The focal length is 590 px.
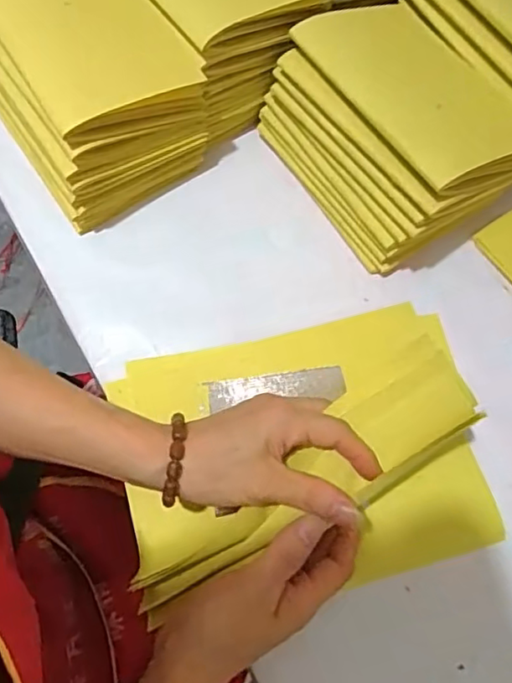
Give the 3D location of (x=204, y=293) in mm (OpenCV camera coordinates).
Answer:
(-40, -37, 446)

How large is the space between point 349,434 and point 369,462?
0.064 feet

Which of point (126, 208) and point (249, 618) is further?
point (126, 208)

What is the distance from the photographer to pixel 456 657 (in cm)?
39.0

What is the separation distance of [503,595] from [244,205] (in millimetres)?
323

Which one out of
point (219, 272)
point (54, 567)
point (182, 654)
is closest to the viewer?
point (182, 654)

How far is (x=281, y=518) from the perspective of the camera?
0.351 m

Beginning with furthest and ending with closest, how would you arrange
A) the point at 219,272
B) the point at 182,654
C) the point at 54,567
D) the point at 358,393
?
1. the point at 219,272
2. the point at 54,567
3. the point at 358,393
4. the point at 182,654

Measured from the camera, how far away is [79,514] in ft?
1.527

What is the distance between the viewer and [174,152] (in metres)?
0.436

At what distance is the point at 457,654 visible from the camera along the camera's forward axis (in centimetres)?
39.0

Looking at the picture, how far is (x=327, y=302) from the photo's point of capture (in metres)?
0.446

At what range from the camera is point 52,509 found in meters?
0.452

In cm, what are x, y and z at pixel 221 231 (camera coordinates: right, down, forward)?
(-2.8, -8.8, 46.2)

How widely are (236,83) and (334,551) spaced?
0.331 meters

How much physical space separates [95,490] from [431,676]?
26.7cm

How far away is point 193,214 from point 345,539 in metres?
0.262

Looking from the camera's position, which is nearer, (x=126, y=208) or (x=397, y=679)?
(x=397, y=679)

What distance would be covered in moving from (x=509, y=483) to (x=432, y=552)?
7.5 centimetres

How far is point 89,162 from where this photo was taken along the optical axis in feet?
1.265

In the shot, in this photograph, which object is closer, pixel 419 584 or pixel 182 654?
pixel 182 654

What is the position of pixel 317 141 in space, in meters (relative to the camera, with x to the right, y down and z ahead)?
(0.046, -0.152, 0.439)

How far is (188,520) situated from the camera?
38.5 centimetres
